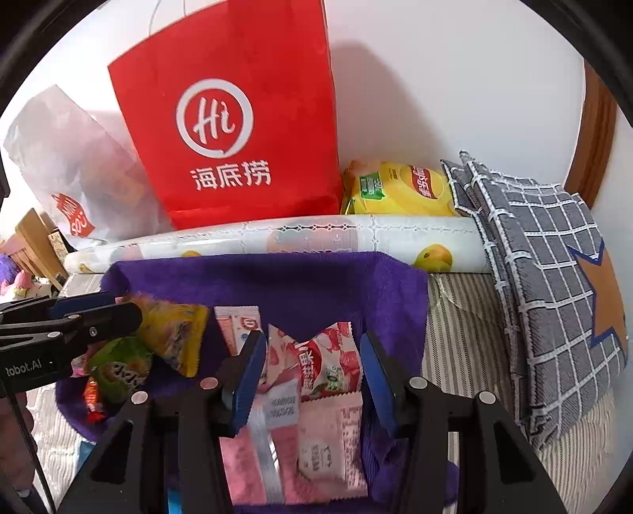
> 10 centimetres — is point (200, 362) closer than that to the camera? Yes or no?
no
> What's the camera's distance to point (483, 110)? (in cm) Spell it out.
twenty-two centimetres
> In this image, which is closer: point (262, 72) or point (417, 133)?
point (262, 72)
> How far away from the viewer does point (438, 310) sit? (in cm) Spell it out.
twenty-one centimetres
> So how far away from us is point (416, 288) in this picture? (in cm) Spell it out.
nineteen centimetres
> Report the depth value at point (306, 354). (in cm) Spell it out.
sixteen centimetres
